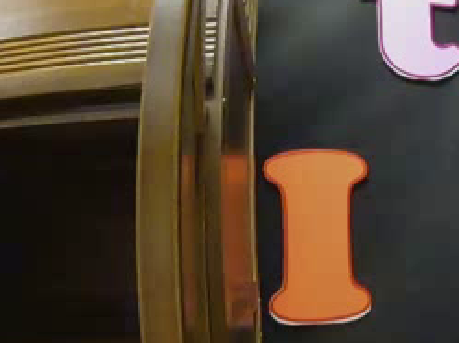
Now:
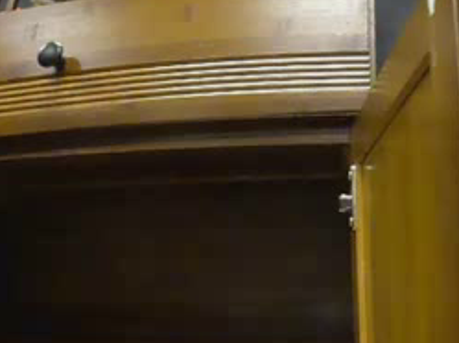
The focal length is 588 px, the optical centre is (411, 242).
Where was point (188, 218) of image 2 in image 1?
[76, 209]
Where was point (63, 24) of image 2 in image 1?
out of view
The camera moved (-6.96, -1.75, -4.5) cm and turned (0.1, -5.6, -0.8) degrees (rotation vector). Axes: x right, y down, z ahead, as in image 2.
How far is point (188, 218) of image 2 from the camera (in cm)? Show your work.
In image 1: (76, 209)
Lens distortion: too large to triangulate
Estimated depth: about 82.1 cm
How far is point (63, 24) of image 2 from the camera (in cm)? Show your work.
In image 1: out of view, so can't triangulate
Estimated depth: about 44.0 cm
